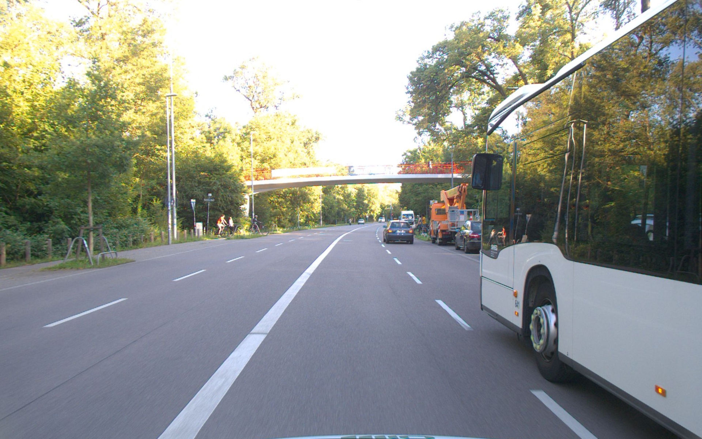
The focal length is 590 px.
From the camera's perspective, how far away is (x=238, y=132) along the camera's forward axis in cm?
7699

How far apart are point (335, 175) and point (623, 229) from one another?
60.0 meters

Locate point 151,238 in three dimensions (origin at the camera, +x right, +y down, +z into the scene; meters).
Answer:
(-12.23, 1.28, 35.12)

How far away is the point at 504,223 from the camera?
7237mm

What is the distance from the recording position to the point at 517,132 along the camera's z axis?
6.79m

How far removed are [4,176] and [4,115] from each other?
8.73 feet

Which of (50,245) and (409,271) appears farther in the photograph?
(50,245)

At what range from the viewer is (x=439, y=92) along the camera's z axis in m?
44.4

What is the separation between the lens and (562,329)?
17.7 ft

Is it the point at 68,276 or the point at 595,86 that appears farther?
the point at 68,276

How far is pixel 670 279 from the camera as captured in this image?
363 centimetres

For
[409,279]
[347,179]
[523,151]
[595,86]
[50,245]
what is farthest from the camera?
[347,179]

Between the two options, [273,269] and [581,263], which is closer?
[581,263]

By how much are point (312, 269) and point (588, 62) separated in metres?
13.0

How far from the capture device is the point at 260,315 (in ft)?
30.0

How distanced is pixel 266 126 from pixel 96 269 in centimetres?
6037

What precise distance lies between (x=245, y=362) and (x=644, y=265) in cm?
403

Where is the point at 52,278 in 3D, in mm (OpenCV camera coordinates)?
(-7725, 1520, 14974)

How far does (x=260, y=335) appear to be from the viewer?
7591 millimetres

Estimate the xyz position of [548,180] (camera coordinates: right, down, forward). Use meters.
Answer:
(1.93, -0.34, 5.92)

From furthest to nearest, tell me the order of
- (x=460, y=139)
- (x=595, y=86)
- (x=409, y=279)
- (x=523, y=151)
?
(x=460, y=139) → (x=409, y=279) → (x=523, y=151) → (x=595, y=86)

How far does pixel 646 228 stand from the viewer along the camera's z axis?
5.05 m

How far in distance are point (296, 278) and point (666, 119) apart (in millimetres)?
10337
